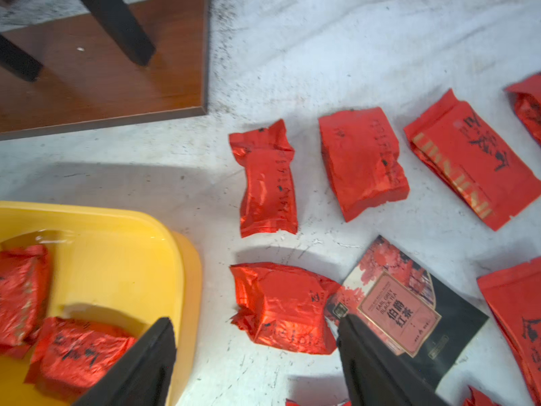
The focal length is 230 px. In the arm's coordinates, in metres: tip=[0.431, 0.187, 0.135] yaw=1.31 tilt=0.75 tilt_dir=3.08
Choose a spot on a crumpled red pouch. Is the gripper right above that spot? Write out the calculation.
Crumpled red pouch: at (282, 309)
Where the gripper would land: (277, 298)
Error right in the image ≈ 0.004 m
Error up in the image ≈ -0.007 m
Image right, in the arm's axes = (cos(yaw), sin(yaw)) = (cos(1.31), sin(1.31)) = (0.258, 0.966)
Image up, in the arm's axes = (-sin(yaw), cos(yaw)) = (-0.966, 0.258)
Move = error right · image right + error up · image up = 0.004 · (0.258, 0.966) + (-0.007) · (-0.966, 0.258) = (0.008, 0.002) m
New position = tip + move = (0.431, 0.187) + (0.008, 0.002) = (0.439, 0.189) m
Distance to move = √(0.008² + 0.002²) = 0.008 m
Lined up (within 0.02 m)? 0.008 < 0.02, so yes
